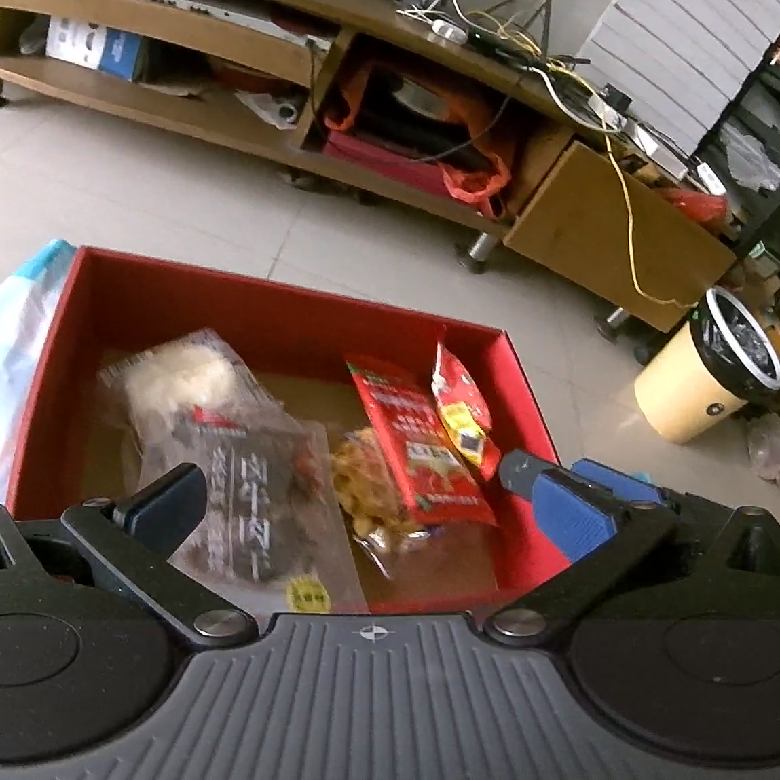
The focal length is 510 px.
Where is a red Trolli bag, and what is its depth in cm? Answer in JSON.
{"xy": [463, 408], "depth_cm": 30.6}
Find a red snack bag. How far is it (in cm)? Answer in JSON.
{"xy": [415, 439], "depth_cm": 29.4}
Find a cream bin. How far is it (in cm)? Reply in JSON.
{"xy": [708, 373], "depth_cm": 84.3}
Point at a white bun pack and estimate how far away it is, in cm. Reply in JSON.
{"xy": [176, 379], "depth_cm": 23.5}
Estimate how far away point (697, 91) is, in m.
0.915
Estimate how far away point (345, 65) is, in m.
0.731
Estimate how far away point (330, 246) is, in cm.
89.0
